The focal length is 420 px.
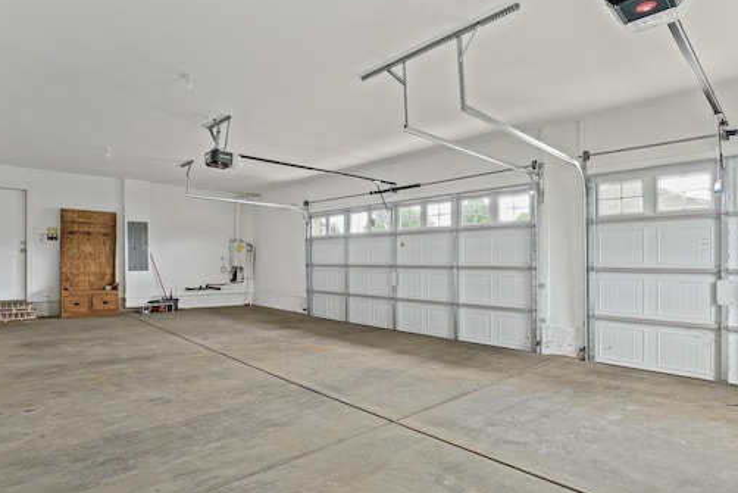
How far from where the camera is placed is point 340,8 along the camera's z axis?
3.15m

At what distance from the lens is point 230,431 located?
118 inches

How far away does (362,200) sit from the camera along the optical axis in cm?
861

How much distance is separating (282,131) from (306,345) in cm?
312

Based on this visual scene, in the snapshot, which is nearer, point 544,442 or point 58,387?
point 544,442

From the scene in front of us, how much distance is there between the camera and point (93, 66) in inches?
158

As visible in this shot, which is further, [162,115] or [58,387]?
[162,115]

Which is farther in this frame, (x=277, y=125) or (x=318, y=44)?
(x=277, y=125)

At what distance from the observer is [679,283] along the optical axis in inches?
189

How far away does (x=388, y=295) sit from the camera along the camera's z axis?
795cm

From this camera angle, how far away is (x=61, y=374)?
4395 millimetres

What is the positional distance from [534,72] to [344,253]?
5457mm

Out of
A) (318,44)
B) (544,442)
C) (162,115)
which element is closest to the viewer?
(544,442)

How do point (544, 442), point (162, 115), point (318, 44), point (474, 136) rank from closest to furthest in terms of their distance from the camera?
point (544, 442), point (318, 44), point (162, 115), point (474, 136)

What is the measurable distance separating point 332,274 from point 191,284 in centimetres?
412

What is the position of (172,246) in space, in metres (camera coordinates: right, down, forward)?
(-4.93, 0.02, 10.49)

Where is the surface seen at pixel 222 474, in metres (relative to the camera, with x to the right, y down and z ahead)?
(-0.86, 1.35, 2.40)

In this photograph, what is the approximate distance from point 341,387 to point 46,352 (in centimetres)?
418

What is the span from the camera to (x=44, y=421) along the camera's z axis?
3138 mm

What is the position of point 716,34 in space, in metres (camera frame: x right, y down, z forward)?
(2.78, -1.68, 3.53)

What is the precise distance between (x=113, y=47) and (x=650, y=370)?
6448mm

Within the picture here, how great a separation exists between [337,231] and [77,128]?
16.1 ft

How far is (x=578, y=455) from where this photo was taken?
2704 millimetres
